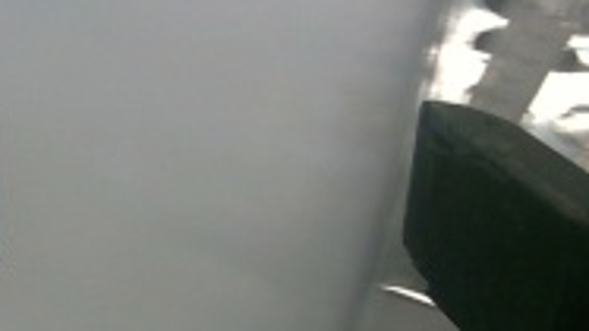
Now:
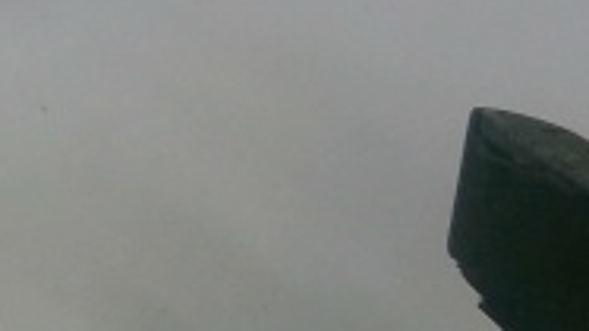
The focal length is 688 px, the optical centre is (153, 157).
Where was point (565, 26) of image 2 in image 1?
[190, 115]
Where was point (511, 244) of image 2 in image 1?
on the gripper
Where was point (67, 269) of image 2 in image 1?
out of view
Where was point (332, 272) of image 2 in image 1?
out of view
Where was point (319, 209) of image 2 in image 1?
out of view
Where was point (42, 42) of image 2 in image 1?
out of view
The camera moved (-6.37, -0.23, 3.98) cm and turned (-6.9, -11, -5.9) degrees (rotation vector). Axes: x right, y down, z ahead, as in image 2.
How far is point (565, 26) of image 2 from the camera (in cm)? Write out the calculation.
Match in image 1: (190, 115)
Lens distortion: small
Corrected for the turn = (190, 115) rotated by (6.9, 11, 5.9) degrees = (336, 39)
Parallax in x = 336 - 565 = -229 px
Pixels from centre = 336 - 153 = 183 px
Depth = (focal length * move right - pixels from centre * move ahead) / parallax = (688 * (-6.37) - 183 * 3.98) / (-229) = (-4382.56 - 728.34) / (-229) = -5110.9 / (-229) = 22.3 cm
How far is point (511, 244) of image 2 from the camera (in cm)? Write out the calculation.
Match in image 1: it moves with the camera, so can't triangulate
Depth by eye: about 8.6 cm
